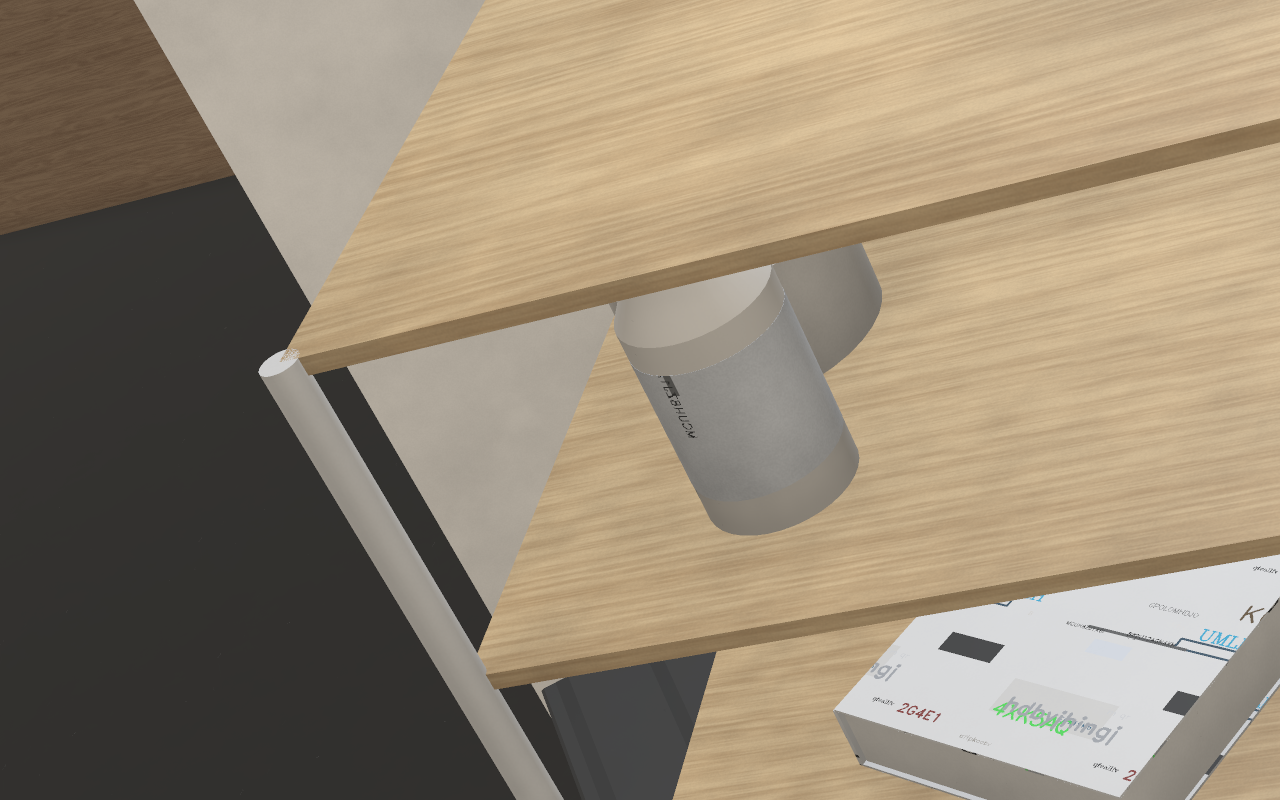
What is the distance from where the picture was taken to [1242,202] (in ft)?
2.856

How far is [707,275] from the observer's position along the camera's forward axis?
71.1 centimetres

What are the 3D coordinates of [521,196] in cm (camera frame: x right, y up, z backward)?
(-3.7, 6.4, -79.2)

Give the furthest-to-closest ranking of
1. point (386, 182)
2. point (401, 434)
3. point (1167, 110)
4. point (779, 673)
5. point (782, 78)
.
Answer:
1. point (401, 434)
2. point (779, 673)
3. point (386, 182)
4. point (782, 78)
5. point (1167, 110)

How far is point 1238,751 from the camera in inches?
33.49

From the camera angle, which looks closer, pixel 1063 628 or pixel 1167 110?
pixel 1167 110

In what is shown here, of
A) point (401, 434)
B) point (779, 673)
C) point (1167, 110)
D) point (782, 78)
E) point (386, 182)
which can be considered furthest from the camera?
point (401, 434)

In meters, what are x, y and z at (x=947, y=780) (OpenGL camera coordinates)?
(0.109, -0.135, -0.891)

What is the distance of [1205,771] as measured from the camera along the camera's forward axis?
847mm

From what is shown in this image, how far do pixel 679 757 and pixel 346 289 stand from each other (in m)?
0.475

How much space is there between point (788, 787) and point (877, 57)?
298 millimetres

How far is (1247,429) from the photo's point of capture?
30.19 inches

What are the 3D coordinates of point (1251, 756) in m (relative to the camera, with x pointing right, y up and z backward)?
(0.205, -0.120, -0.846)

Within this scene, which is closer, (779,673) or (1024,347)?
(1024,347)

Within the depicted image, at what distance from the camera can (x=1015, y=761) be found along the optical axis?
2.784 ft

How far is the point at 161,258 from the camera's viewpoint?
4.082m

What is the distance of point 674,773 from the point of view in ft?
3.921

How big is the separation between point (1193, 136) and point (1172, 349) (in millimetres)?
176

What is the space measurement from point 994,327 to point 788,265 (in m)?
0.074

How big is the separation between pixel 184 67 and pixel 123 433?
8.167 ft

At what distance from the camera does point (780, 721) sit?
3.164 ft

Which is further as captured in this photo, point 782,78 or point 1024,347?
point 1024,347

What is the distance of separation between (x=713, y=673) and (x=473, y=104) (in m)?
0.267
